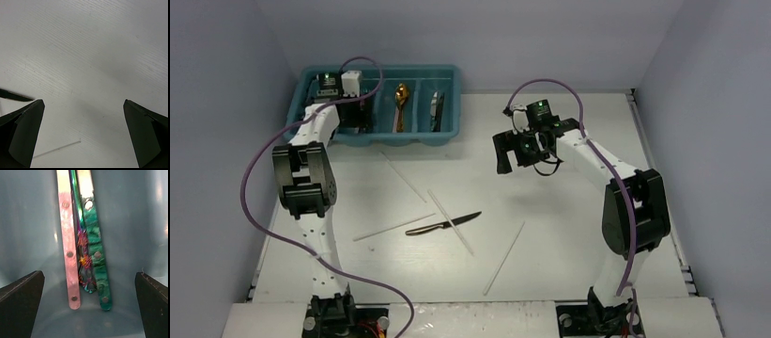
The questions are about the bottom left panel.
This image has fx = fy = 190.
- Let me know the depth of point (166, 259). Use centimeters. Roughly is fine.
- Maybe 18 centimeters.
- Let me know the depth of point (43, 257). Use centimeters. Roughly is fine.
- Maybe 18 centimeters.
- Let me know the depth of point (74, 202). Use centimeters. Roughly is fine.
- Maybe 17 centimeters.
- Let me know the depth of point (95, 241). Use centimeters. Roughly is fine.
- Maybe 17 centimeters.
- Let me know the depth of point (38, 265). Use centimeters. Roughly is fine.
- Maybe 18 centimeters.
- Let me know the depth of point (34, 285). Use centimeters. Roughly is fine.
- Maybe 13 centimeters.
